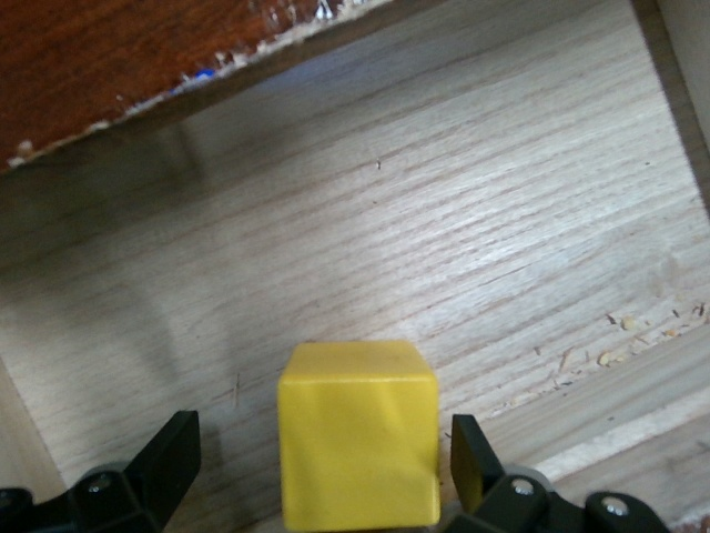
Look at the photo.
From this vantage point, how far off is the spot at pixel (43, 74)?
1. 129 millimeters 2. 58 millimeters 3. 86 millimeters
3. 86 millimeters

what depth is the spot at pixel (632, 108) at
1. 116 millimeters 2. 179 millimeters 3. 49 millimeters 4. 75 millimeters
2. 179 millimeters

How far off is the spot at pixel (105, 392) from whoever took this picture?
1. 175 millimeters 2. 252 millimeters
1. 175 millimeters

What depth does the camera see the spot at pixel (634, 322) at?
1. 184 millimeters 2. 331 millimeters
1. 184 millimeters

